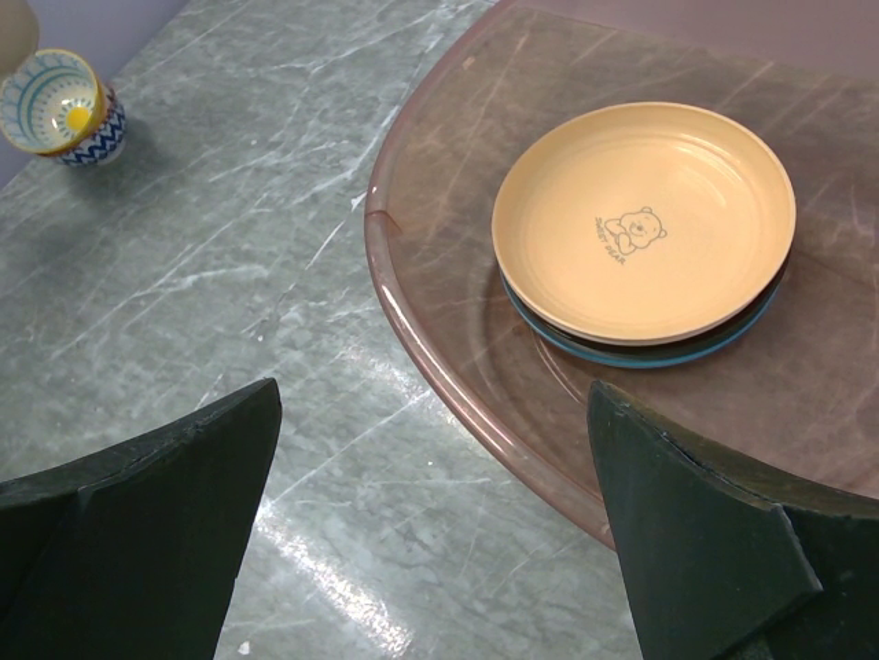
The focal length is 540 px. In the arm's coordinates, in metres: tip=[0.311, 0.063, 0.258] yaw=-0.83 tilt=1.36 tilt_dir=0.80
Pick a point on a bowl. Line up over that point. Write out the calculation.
Bowl: at (646, 219)
Where the gripper would land: (540, 519)
Offset right in the picture ≈ 0.095 m
Offset up in the picture ≈ 0.200 m
Picture right, in the arm's axes = (cos(yaw), sin(yaw)) = (cos(-0.83), sin(-0.83)) = (0.675, -0.738)
Picture up, in the arm's axes = (-sin(yaw), cos(yaw)) = (0.738, 0.675)
Move = offset right * picture right + offset up * picture up = 0.095 * (0.675, -0.738) + 0.200 * (0.738, 0.675) = (0.212, 0.065) m
Goal = tip + move = (0.311, 0.063) + (0.212, 0.065) = (0.523, 0.128) m
Distance to move = sqrt(0.212^2 + 0.065^2) = 0.222 m
Lined up before the move (within 0.02 m)? 0.222 >= 0.02, so no
